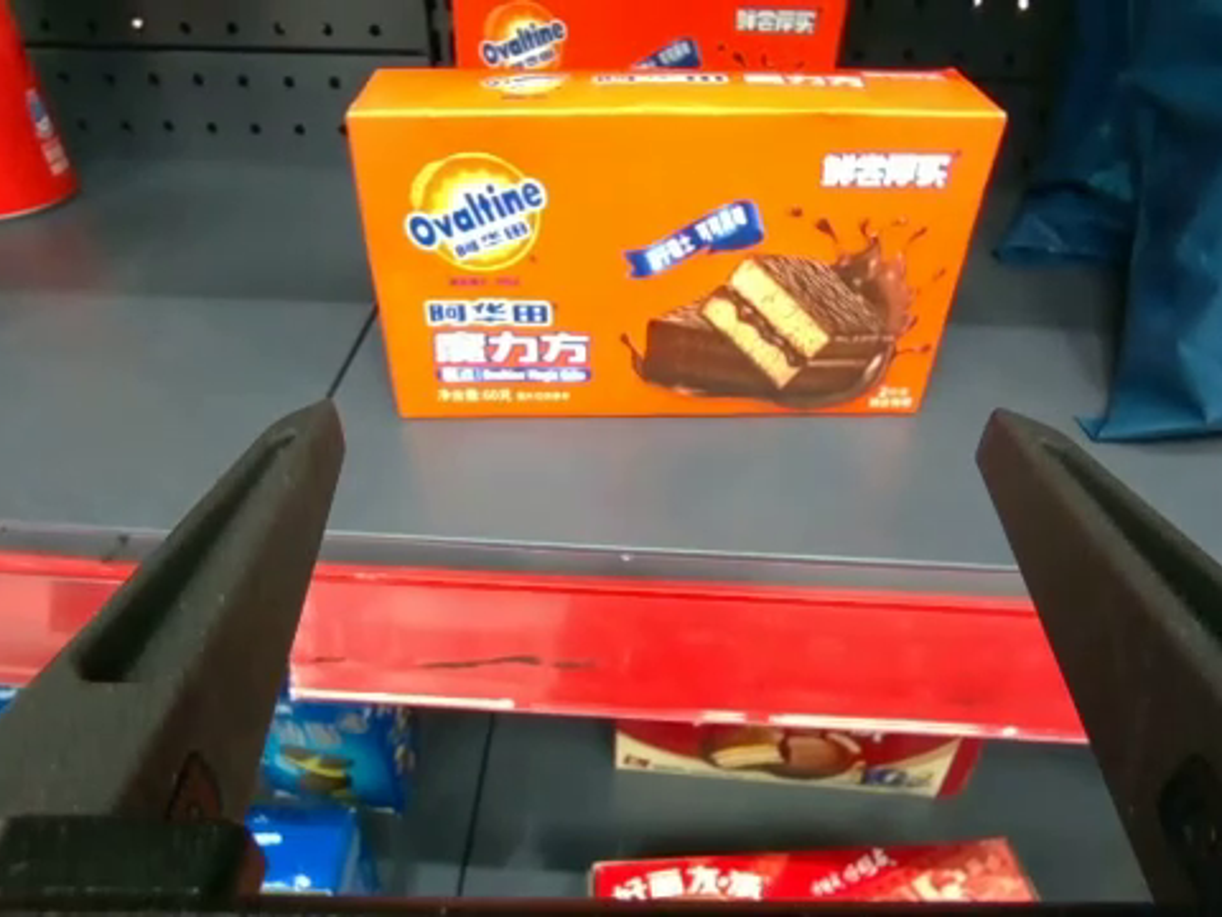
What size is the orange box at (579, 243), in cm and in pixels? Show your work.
Actual size ≈ 18.5 cm
Edges: (367, 243), (966, 243)
Size in the image = 966 - 367 = 599 px
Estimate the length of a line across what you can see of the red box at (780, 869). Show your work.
Actual size ≈ 25.7 cm
Edges: (591, 869), (1022, 869)
Size in the image = 1022 - 591 = 431 px
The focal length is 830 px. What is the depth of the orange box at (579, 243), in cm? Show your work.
Depth = focal length · actual size / size in the image = 830 · 18.5 / 599 = 25.6 cm
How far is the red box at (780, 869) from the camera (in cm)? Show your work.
Depth = focal length · actual size / size in the image = 830 · 25.7 / 431 = 49.5 cm
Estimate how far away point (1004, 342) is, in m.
0.34
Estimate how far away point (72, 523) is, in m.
0.24
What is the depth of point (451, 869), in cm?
58.3
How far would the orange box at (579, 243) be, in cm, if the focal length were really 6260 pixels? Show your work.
Depth = focal length · actual size / size in the image = 6260 · 18.5 / 599 = 193.3 cm
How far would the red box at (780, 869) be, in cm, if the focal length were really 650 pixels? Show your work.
Depth = focal length · actual size / size in the image = 650 · 25.7 / 431 = 38.8 cm
